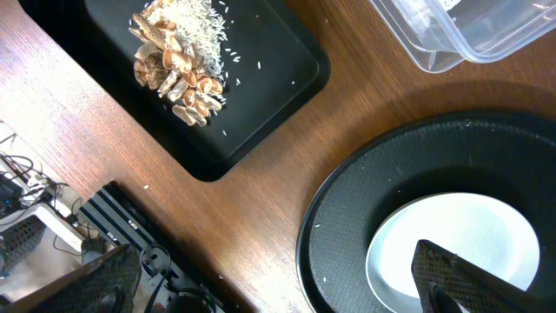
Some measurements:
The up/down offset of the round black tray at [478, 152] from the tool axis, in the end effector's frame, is 5.6 cm down.
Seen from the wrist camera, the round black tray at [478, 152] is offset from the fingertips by 21.5 cm right.
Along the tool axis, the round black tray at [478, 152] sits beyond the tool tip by 20.2 cm.
